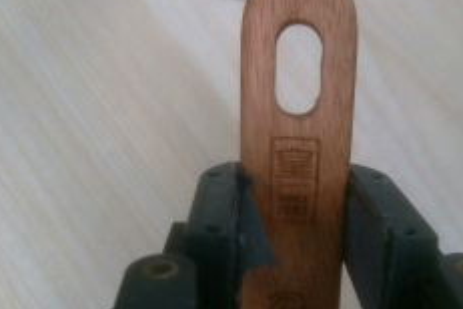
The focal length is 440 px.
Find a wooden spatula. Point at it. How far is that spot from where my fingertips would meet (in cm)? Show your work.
Where the fingertips would meet: pixel (284, 193), depth: about 11.2 cm
Wooden spatula: pixel (295, 145), depth: about 8.9 cm
Ahead = object depth - fingertip depth = 8.9 - 11.2 = -2.3 cm
Right of the fingertips: about 0.0 cm
Down from the fingertips: about -1.1 cm
Distance = sqrt(ahead^2 + right^2 + down^2) = sqrt((-2.3)^2 + 0.0^2 + (-1.1)^2) = 2.5 cm
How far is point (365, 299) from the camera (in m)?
0.081
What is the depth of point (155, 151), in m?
0.180
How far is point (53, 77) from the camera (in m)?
0.184
